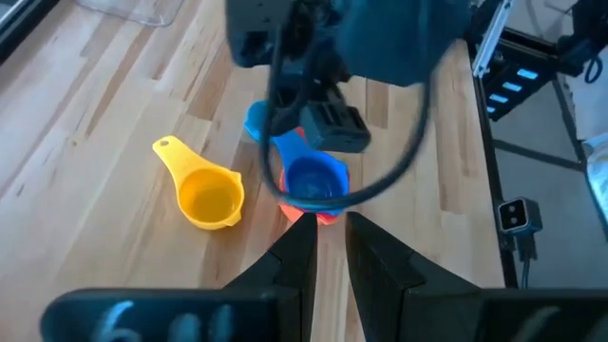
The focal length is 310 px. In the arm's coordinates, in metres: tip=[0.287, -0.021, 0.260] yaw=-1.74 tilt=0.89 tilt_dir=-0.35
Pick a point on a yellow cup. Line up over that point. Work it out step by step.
Yellow cup: pixel (210, 190)
Going straight down, the gripper lands at: (262, 311)
Gap right in the picture ≈ -0.075 m
Gap up in the picture ≈ 0.135 m
Picture right, in the arm's axes = (cos(yaw), sin(yaw)) = (cos(-1.74), sin(-1.74)) = (-0.168, -0.986)
Picture up, in the arm's axes = (-sin(yaw), cos(yaw)) = (0.986, -0.168)
Move = gap right × picture right + gap up × picture up = -0.075 × (-0.168, -0.986) + 0.135 × (0.986, -0.168) = (0.146, 0.051) m
Goal = tip + move = (0.287, -0.021) + (0.146, 0.051) = (0.433, 0.030) m
Length of the move = √(0.146² + 0.051²) = 0.155 m
Lined up already (within 0.02 m)? 0.155 ≥ 0.02, so no
